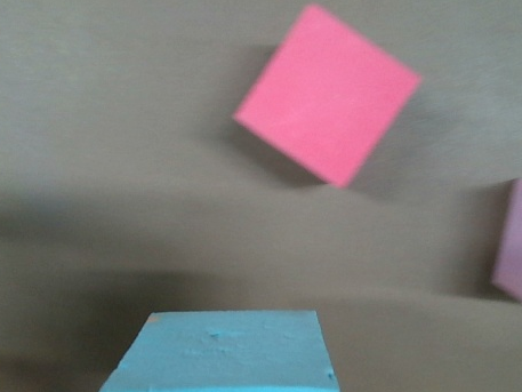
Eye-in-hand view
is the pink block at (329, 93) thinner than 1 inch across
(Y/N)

N

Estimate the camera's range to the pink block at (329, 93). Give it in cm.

Depth: 19.6 centimetres.

